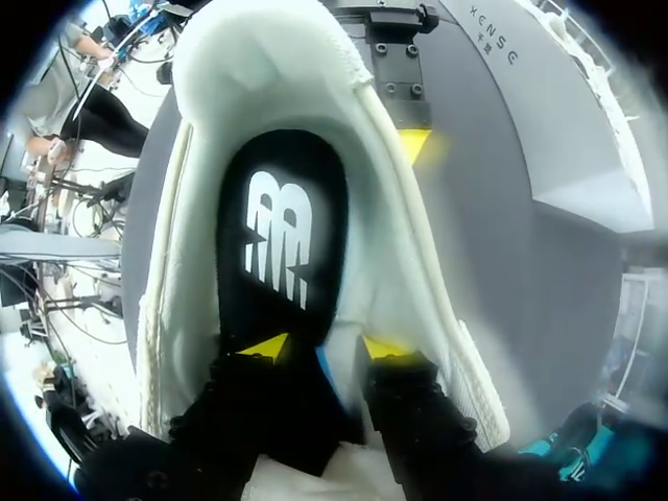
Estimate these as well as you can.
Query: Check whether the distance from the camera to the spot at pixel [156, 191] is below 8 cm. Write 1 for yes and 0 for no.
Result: 0
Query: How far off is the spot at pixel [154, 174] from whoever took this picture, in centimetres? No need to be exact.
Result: 14 cm
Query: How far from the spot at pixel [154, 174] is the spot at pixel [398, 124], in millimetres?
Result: 197 mm
